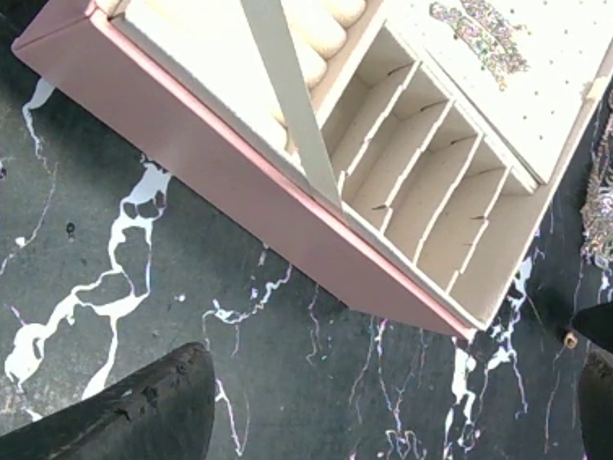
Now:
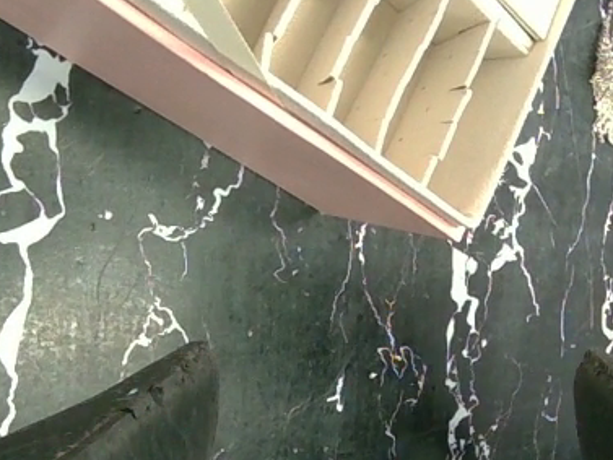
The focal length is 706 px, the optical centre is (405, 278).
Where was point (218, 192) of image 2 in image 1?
[269, 285]
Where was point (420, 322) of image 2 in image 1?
[423, 410]
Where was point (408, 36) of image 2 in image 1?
[442, 176]
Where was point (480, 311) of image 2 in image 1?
[476, 404]
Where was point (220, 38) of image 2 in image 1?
[311, 171]
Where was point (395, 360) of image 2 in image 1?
[400, 442]
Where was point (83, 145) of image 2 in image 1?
[170, 240]
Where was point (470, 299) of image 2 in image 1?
[468, 393]
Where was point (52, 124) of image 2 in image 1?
[150, 222]
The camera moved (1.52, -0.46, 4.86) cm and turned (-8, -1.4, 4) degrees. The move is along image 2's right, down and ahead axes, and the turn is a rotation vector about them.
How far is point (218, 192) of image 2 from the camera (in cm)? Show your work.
Same point in image 1: (269, 285)
Lens distortion: small
Without the rotation = (269, 285) rotated by (8, 1.4, -4) degrees = (283, 195)
Parallax in x = 283 - 218 = 65 px
Pixels from centre = 283 - 405 = -122 px
Depth = (focal length * move right - pixels from centre * move ahead) / parallax = (706 * 1.52 - (-122) * 4.86) / 65 = (1073.12 - (-592.92)) / 65 = 1666.04 / 65 = 25.6 cm
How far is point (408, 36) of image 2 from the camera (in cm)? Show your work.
Same point in image 1: (442, 176)
Lens distortion: small
Without the rotation = (442, 176) rotated by (8, 1.4, -4) degrees = (450, 69)
Parallax in x = 450 - 408 = 42 px
Pixels from centre = 450 - 405 = 45 px
Depth = (focal length * move right - pixels from centre * move ahead) / parallax = (706 * 1.52 - 45 * 4.86) / 42 = (1073.12 - 218.7) / 42 = 854.42 / 42 = 20.3 cm
